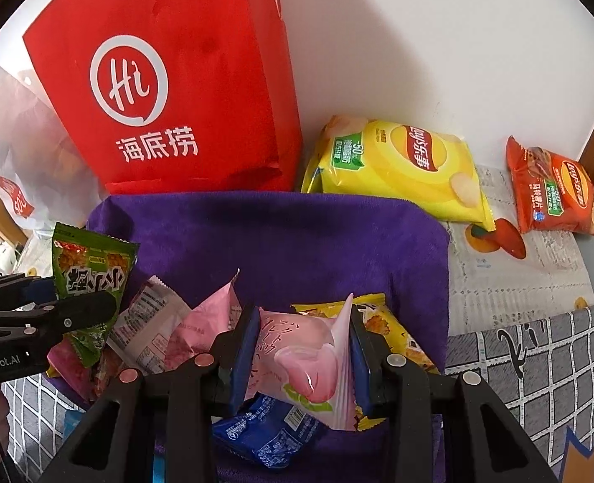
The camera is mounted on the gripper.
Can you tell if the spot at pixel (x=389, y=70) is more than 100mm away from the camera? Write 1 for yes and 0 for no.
1
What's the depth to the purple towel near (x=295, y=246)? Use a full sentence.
From the viewpoint of this photo, the purple towel near (x=295, y=246) is 210mm away.
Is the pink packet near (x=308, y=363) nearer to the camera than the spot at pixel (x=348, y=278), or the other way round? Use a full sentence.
Of the spot at pixel (x=348, y=278) and the pink packet near (x=308, y=363), the one in front from the camera's view is the pink packet near (x=308, y=363).
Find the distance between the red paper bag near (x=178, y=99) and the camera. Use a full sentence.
Seen from the camera, the red paper bag near (x=178, y=99) lies at a depth of 150mm.
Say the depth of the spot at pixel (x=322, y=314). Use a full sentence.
The range from the camera to the spot at pixel (x=322, y=314) is 136mm.
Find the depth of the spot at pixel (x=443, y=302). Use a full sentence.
The spot at pixel (x=443, y=302) is at a depth of 149mm.
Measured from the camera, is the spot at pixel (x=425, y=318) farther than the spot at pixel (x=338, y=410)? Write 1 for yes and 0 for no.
1
